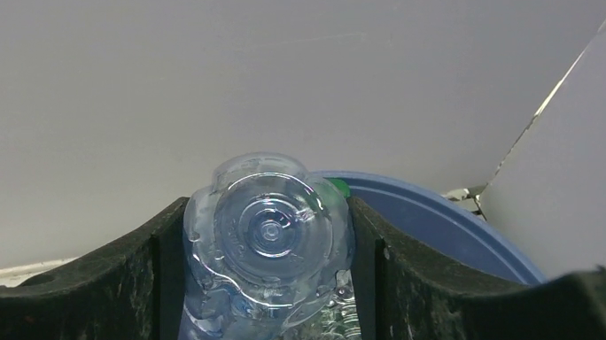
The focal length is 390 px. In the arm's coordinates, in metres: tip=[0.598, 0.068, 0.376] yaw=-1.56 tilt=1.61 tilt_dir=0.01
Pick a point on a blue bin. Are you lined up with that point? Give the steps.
Blue bin: at (448, 221)
Where the gripper would land, going straight down: (268, 204)
Error right in the picture ≈ 0.110 m
Error up in the picture ≈ 0.044 m (measured in the arm's xy plane; from this camera angle, the point appears below the landing spot)
Picture right, in the arm's axes = (cos(yaw), sin(yaw)) = (cos(-1.56), sin(-1.56)) = (0.011, -1.000)
Picture up, in the arm's axes = (-sin(yaw), cos(yaw)) = (1.000, 0.011)
Move = error right * picture right + error up * picture up = 0.110 * (0.011, -1.000) + 0.044 * (1.000, 0.011) = (0.045, -0.110) m
Goal = tip + move = (0.598, 0.068) + (0.045, -0.110) = (0.643, -0.042) m
Distance to move = sqrt(0.045^2 + (-0.110)^2) = 0.119 m
Lined up (within 0.02 m)? 0.119 >= 0.02, so no
